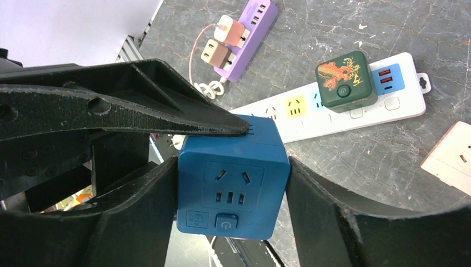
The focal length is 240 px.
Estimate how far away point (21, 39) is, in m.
0.610
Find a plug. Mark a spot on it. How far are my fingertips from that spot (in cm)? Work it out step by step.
Where the fingertips would meet: at (231, 161), depth ≈ 15.0 cm
Plug: at (234, 169), depth ≈ 11.8 cm
Forward = object depth − fingertip depth = 11.8 − 15.0 = -3.2 cm
Right of the fingertips ≈ 0.2 cm
Down from the fingertips ≈ 0.0 cm
Total distance = √(forward² + right² + down²) = √((-3.2)² + 0.2² + 0.0²) = 3.2 cm
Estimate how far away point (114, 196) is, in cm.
8.7
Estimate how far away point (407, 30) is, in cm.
31.6
